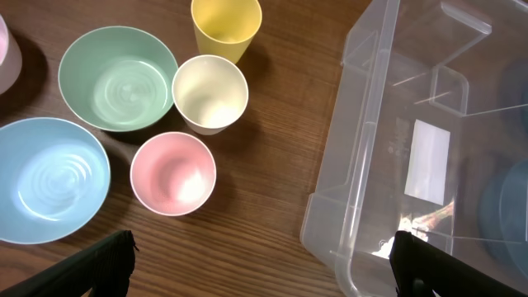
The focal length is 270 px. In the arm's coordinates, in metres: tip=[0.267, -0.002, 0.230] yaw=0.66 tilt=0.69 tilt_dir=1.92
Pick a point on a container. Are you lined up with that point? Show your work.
Container: pixel (363, 190)
Spot straight below the gripper: (214, 212)
Offset right in the image ≈ 0.118 m
Offset up in the image ≈ 0.025 m
Image right, in the arm's axes = (cos(yaw), sin(yaw)) = (cos(0.66), sin(0.66)) = (0.790, 0.613)
Image up, in the arm's axes = (-sin(yaw), cos(yaw)) = (-0.613, 0.790)
Move = offset right × image right + offset up × image up = 0.118 × (0.790, 0.613) + 0.025 × (-0.613, 0.790) = (0.078, 0.092) m
New position = tip + move = (0.267, -0.002) + (0.078, 0.092) = (0.345, 0.090) m
Length of the move = √(0.078² + 0.092²) = 0.121 m
Lined up (within 0.02 m)? 0.121 ≥ 0.02, so no
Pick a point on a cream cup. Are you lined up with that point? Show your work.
Cream cup: pixel (210, 91)
Spot straight below the gripper: (214, 212)
Offset right in the image ≈ -0.013 m
Offset up in the image ≈ 0.150 m
Image right, in the arm's axes = (cos(yaw), sin(yaw)) = (cos(0.66), sin(0.66)) = (0.790, 0.613)
Image up, in the arm's axes = (-sin(yaw), cos(yaw)) = (-0.613, 0.790)
Move = offset right × image right + offset up × image up = -0.013 × (0.790, 0.613) + 0.150 × (-0.613, 0.790) = (-0.102, 0.111) m
New position = tip + move = (0.267, -0.002) + (-0.102, 0.111) = (0.165, 0.109) m
Length of the move = √((-0.102)² + 0.111²) = 0.151 m
Lined up (within 0.02 m)? 0.151 ≥ 0.02, so no
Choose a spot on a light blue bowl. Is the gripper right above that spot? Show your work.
Light blue bowl: pixel (49, 181)
Spot straight below the gripper: (214, 212)
Offset right in the image ≈ -0.181 m
Offset up in the image ≈ 0.033 m
Image right, in the arm's axes = (cos(yaw), sin(yaw)) = (cos(0.66), sin(0.66)) = (0.790, 0.613)
Image up, in the arm's axes = (-sin(yaw), cos(yaw)) = (-0.613, 0.790)
Move = offset right × image right + offset up × image up = -0.181 × (0.790, 0.613) + 0.033 × (-0.613, 0.790) = (-0.163, -0.085) m
New position = tip + move = (0.267, -0.002) + (-0.163, -0.085) = (0.104, -0.087) m
Length of the move = √((-0.163)² + (-0.085)²) = 0.184 m
Lined up (within 0.02 m)? 0.184 ≥ 0.02, so no
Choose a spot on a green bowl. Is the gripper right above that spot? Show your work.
Green bowl: pixel (118, 78)
Spot straight below the gripper: (214, 212)
Offset right in the image ≈ -0.124 m
Offset up in the image ≈ 0.160 m
Image right, in the arm's axes = (cos(yaw), sin(yaw)) = (cos(0.66), sin(0.66)) = (0.790, 0.613)
Image up, in the arm's axes = (-sin(yaw), cos(yaw)) = (-0.613, 0.790)
Move = offset right × image right + offset up × image up = -0.124 × (0.790, 0.613) + 0.160 × (-0.613, 0.790) = (-0.196, 0.050) m
New position = tip + move = (0.267, -0.002) + (-0.196, 0.050) = (0.071, 0.048) m
Length of the move = √((-0.196)² + 0.050²) = 0.202 m
Lined up (within 0.02 m)? 0.202 ≥ 0.02, so no
